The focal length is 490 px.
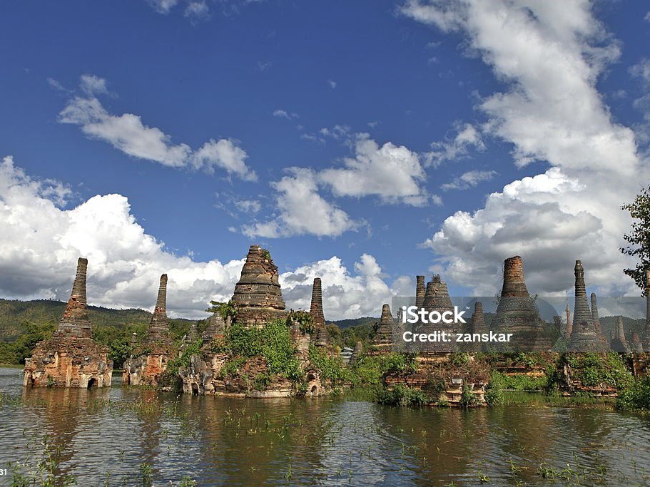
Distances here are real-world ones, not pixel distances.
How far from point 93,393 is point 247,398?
10137 mm

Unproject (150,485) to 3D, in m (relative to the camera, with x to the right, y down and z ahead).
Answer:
(-3.46, 4.80, 9.71)

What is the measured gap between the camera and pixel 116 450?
12.9 metres

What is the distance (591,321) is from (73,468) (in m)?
32.0

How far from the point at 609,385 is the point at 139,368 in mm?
31742

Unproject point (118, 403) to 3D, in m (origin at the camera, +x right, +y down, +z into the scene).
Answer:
(-10.13, 7.84, 23.99)

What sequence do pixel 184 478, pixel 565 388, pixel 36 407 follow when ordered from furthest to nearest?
pixel 565 388, pixel 36 407, pixel 184 478

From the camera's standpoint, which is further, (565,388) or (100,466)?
(565,388)

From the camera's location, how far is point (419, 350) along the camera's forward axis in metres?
27.2

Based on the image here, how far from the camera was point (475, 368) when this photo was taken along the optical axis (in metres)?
23.0

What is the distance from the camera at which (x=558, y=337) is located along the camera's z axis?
36.2 m

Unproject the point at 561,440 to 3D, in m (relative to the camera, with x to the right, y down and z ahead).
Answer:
(7.18, 5.98, 15.00)

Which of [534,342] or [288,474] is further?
[534,342]

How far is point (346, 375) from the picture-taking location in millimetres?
34198

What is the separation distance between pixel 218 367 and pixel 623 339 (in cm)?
4186

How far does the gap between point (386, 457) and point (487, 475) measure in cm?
270

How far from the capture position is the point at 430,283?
38673 millimetres

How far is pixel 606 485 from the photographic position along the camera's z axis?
33.3 ft

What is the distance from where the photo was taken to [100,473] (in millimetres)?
10522

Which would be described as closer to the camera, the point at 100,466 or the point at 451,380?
the point at 100,466

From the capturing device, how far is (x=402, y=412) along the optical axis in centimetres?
2120

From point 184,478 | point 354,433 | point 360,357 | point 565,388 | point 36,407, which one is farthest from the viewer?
point 360,357

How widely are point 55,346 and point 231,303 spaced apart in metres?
12.7
